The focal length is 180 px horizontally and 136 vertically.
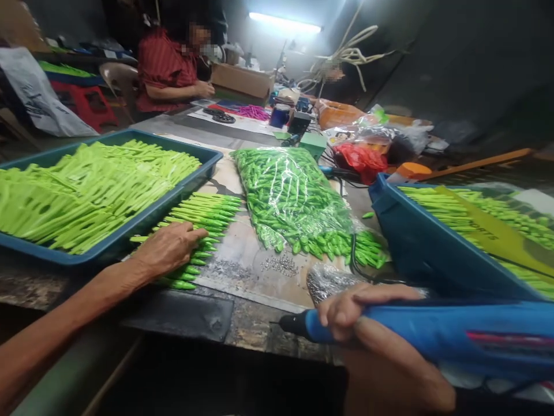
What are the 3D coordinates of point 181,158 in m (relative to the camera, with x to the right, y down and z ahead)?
(-0.248, -0.172, 0.439)

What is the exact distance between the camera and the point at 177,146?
474 mm

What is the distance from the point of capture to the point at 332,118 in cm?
158.4

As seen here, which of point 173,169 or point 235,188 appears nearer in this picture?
point 173,169

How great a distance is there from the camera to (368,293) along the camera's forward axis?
0.149 meters

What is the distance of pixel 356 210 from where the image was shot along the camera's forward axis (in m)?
0.557

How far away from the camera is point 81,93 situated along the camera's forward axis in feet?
4.017

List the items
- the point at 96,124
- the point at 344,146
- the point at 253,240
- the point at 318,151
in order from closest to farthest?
the point at 253,240 < the point at 318,151 < the point at 344,146 < the point at 96,124

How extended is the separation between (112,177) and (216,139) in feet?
1.705

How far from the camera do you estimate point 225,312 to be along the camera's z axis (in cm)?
23.8

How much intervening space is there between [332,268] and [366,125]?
37.32 inches

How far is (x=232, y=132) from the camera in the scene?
2.703ft

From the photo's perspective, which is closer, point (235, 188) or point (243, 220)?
point (243, 220)

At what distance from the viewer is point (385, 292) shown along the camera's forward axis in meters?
0.150

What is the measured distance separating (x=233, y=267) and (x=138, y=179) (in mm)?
278

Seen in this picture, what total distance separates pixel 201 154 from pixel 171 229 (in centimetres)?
34.7

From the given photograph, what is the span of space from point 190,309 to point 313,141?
0.699m

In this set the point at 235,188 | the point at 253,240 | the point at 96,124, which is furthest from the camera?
the point at 96,124

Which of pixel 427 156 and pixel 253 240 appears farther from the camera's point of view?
pixel 427 156

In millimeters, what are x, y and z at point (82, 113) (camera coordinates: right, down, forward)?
(-1740, -1131, 1376)

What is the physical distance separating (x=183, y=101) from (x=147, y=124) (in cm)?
58.6

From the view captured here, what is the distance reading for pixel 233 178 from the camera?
1.686 ft

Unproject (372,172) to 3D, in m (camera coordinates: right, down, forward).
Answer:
(0.386, -0.195, 0.830)
